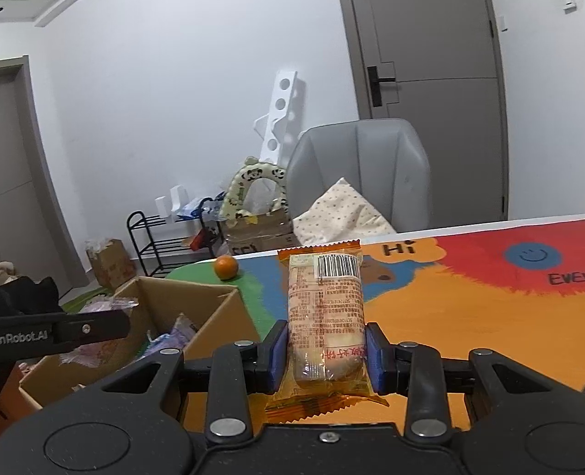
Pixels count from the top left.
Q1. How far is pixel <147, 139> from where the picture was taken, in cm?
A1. 214.1

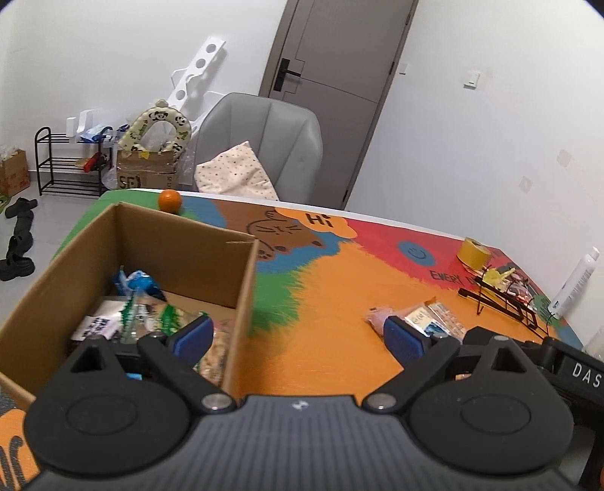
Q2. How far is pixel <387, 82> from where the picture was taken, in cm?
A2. 172.1

